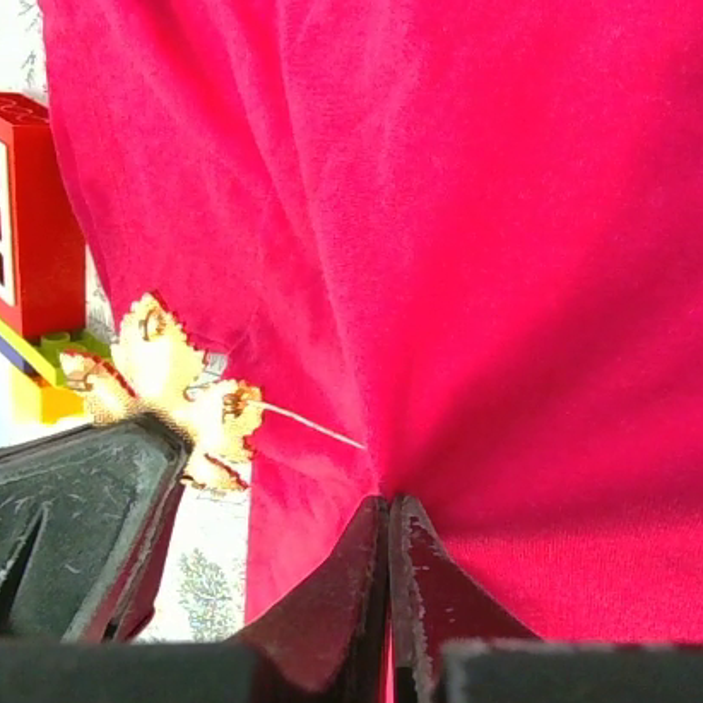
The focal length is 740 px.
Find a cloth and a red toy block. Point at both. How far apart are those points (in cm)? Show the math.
Cloth: pixel (662, 257), depth: about 14.3 cm
Red toy block: pixel (23, 240), depth: about 32.3 cm
Offset in the image plane: about 22.0 cm
Depth offset = 32.3 - 14.3 = 18.0 cm
Distance = sqrt(offset in the image plane^2 + depth offset^2) = sqrt(22.0^2 + 18.0^2) = 28.4 cm
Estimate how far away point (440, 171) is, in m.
0.155
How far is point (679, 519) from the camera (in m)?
0.154
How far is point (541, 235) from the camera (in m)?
0.150
